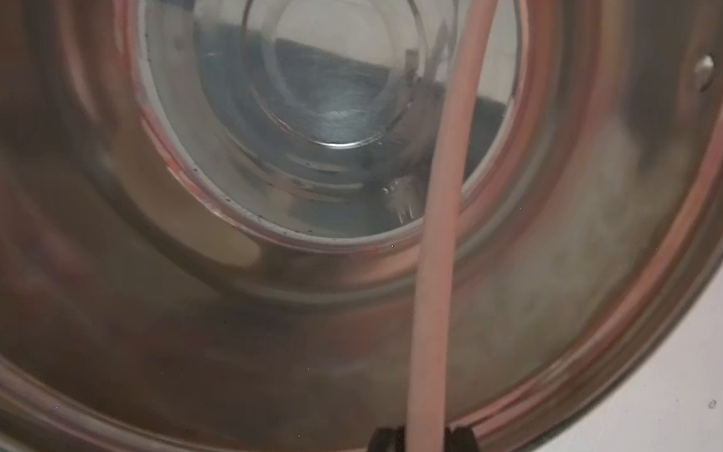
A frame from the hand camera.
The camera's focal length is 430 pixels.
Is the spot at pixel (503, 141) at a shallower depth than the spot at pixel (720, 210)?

Nope.

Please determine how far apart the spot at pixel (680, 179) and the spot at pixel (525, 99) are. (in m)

0.091 metres.

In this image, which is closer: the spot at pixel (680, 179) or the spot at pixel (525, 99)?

The spot at pixel (680, 179).

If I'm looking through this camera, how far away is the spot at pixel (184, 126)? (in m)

0.225 metres.

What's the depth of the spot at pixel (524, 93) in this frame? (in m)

0.192 metres.

